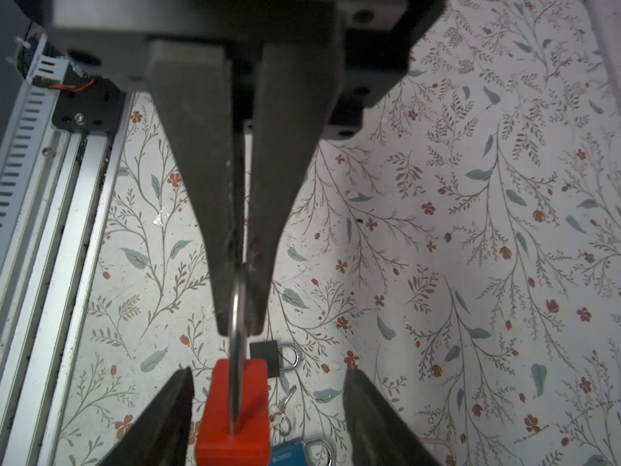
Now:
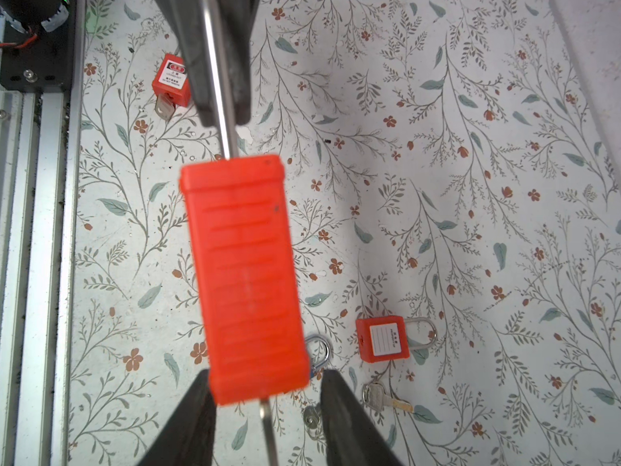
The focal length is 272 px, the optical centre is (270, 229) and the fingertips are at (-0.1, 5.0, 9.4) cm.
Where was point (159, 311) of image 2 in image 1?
[160, 378]
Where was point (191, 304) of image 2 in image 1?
[194, 376]
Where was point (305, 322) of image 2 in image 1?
[310, 419]
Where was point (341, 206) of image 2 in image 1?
[365, 293]
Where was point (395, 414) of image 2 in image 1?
out of view
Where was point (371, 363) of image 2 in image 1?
out of view
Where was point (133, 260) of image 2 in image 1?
[144, 318]
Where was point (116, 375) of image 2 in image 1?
[105, 441]
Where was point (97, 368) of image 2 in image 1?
[88, 429]
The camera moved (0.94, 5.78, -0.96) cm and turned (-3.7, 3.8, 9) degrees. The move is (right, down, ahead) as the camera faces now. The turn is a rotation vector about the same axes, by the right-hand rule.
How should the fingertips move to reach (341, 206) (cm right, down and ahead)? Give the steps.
Same point in image 1: (365, 293)
Lens distortion: small, but non-square pixels can throw off triangulation
Depth ~ 32.5 cm
Right of the camera ~ 8.5 cm
Down from the camera ~ -2.5 cm
From the fingertips = (right, down, depth) - fingertips = (8.5, -2.5, 32.5) - (-0.1, 5.0, 9.4) = (8.6, -7.5, 23.1) cm
Between the fingers? no
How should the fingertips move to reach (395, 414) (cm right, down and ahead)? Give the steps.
Same point in image 1: out of view, so can't triangulate
Depth ~ 28.2 cm
Right of the camera ~ 13.0 cm
Down from the camera ~ 18.1 cm
From the fingertips = (right, down, depth) - fingertips = (13.0, 18.1, 28.2) - (-0.1, 5.0, 9.4) = (13.1, 13.1, 18.8) cm
Between the fingers? no
